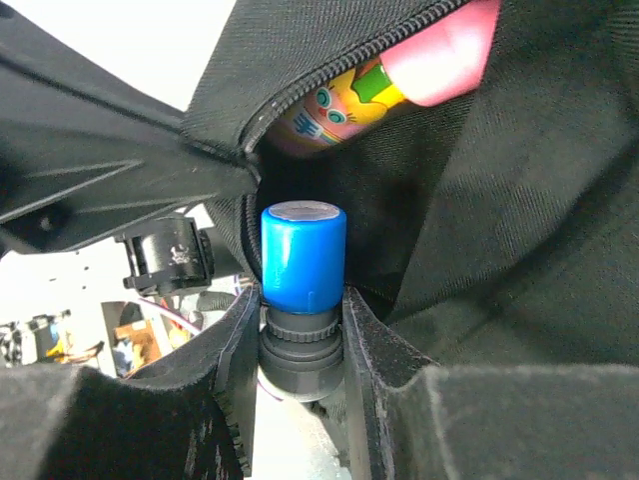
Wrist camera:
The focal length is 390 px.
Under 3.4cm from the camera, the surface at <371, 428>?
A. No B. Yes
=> A.
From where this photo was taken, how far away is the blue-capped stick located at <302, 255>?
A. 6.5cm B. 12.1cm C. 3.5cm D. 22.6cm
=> B.
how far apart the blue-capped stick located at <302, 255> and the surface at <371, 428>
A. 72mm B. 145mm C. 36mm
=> A.
